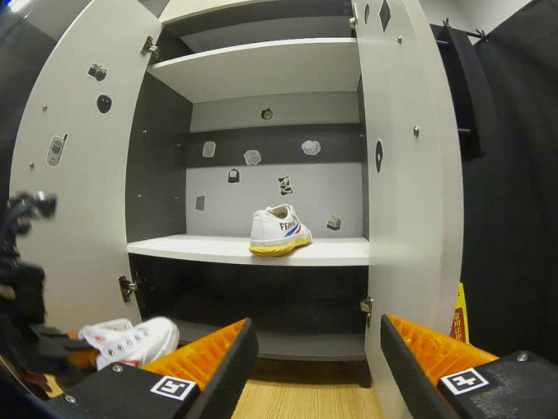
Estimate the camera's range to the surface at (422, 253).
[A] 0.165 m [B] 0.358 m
[A] 0.165 m
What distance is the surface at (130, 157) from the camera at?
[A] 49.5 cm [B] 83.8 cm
[A] 49.5 cm
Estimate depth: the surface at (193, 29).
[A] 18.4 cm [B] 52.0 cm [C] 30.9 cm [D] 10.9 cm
[B] 52.0 cm
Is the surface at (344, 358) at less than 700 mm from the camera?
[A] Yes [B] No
[A] Yes
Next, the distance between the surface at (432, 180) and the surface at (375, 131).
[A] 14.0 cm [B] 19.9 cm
[B] 19.9 cm
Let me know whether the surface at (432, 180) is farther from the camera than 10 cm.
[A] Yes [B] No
[A] Yes
